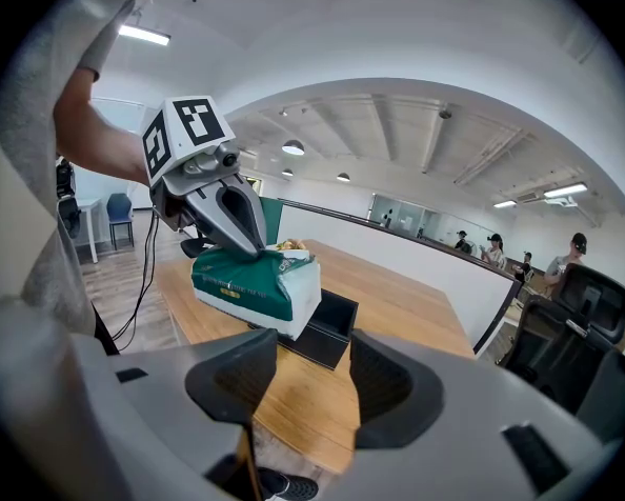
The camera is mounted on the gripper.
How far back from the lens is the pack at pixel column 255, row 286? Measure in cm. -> Maybe 14.9 centimeters.
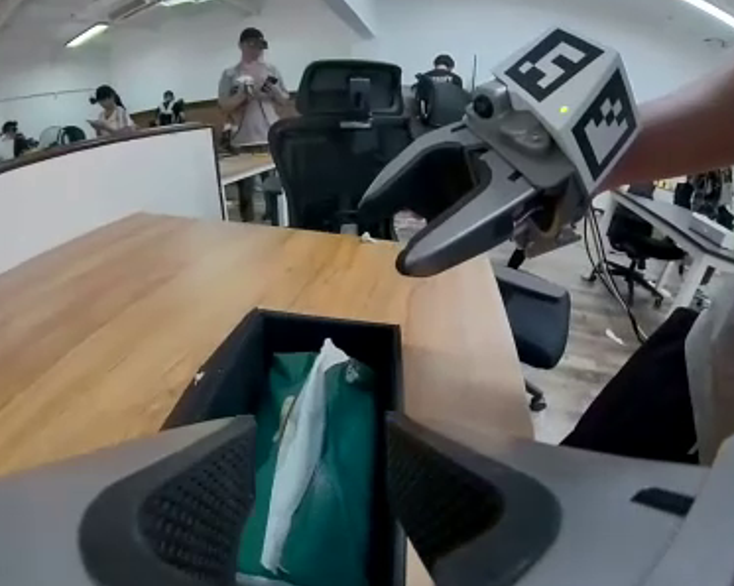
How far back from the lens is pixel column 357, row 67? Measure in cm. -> Maybe 71.5 centimeters.
